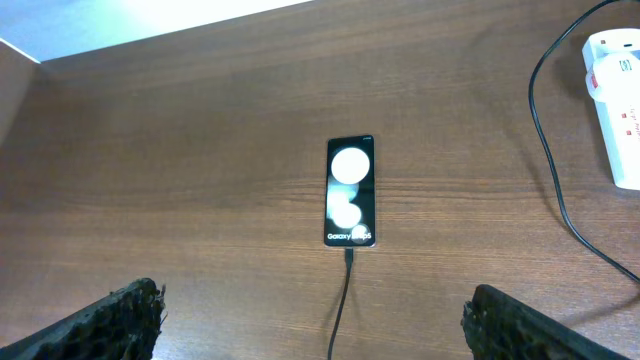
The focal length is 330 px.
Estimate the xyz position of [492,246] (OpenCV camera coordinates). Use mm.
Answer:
(211, 81, 389)

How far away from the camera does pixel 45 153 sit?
72.4cm

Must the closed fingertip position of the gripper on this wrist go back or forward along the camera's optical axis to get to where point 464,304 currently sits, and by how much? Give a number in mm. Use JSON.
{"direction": "forward", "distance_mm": 280}

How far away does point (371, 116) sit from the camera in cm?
50.7

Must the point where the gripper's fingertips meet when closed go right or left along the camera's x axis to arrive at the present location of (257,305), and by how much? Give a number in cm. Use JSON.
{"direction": "left", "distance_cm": 8.2}

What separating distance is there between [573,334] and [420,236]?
1.199 ft

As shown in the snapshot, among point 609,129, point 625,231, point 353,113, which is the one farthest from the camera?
point 353,113

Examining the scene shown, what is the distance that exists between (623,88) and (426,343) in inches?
14.44

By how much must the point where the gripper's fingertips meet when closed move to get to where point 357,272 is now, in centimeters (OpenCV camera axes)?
(5.3, 8.7, 33.1)

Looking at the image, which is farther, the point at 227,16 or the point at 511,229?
the point at 227,16

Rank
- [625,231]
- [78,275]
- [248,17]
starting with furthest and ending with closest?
1. [248,17]
2. [78,275]
3. [625,231]

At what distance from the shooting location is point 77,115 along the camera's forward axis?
0.741 metres

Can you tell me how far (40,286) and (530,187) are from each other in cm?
80.8

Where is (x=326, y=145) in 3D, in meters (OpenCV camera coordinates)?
(0.015, -0.053, 0.511)

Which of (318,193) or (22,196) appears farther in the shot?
(22,196)

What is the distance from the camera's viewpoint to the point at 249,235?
1.615 ft

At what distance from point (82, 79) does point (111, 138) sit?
243mm

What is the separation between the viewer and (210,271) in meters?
0.490

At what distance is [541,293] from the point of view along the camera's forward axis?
357 mm

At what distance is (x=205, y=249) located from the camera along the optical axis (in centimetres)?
50.7

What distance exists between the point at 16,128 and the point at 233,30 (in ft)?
1.998

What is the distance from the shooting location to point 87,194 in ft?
2.077

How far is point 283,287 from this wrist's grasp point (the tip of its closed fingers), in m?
0.373

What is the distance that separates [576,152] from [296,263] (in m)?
0.386

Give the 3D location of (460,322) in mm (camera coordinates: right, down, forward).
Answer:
(165, 164, 370)

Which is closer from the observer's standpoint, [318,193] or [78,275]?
[318,193]

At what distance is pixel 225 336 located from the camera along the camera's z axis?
44.6cm
